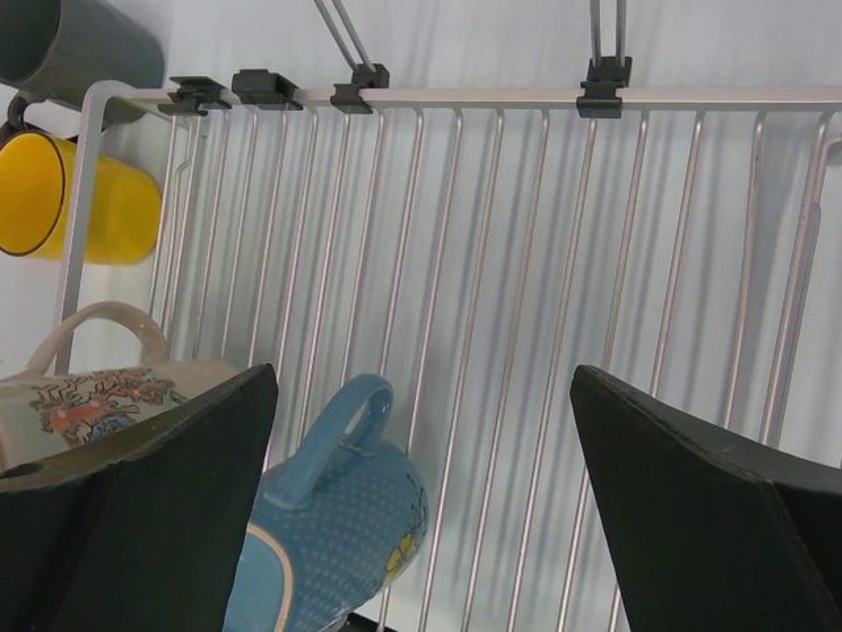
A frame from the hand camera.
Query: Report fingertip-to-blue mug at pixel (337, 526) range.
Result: About 10.0 cm.
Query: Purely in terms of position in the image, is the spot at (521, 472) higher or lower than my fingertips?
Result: In the image, the spot at (521, 472) appears lower than the fingertips.
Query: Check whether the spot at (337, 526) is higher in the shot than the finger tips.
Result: No.
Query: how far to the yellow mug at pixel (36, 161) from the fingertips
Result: My estimate: 37.2 cm.
